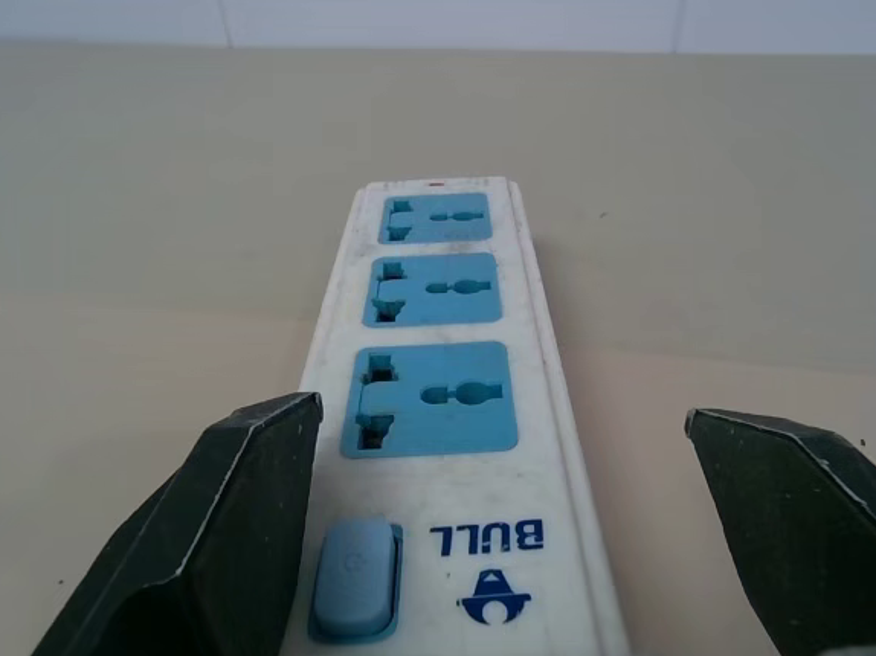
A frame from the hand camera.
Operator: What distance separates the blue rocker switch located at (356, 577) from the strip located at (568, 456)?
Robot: Straight line: 4.1 cm.
